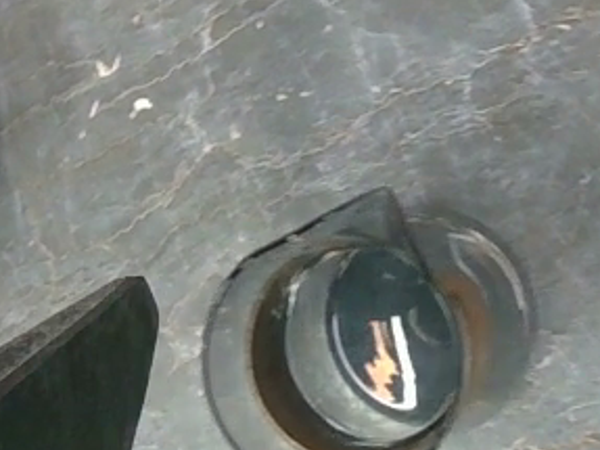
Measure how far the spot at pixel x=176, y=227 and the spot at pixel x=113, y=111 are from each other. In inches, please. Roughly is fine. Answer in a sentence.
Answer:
The spot at pixel x=176, y=227 and the spot at pixel x=113, y=111 sit about 2 inches from each other.
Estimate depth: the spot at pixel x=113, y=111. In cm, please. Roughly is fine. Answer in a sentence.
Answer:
The spot at pixel x=113, y=111 lies at roughly 41 centimetres from the camera.
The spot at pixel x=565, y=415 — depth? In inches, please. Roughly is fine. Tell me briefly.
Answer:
The depth of the spot at pixel x=565, y=415 is 13 inches.
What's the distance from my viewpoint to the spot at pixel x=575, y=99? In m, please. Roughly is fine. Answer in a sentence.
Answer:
The spot at pixel x=575, y=99 is at a depth of 0.34 metres.
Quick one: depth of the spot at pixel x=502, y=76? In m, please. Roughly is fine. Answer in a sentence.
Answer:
The distance between the lens and the spot at pixel x=502, y=76 is 0.35 metres.
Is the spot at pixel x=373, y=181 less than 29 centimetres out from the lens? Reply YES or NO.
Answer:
NO
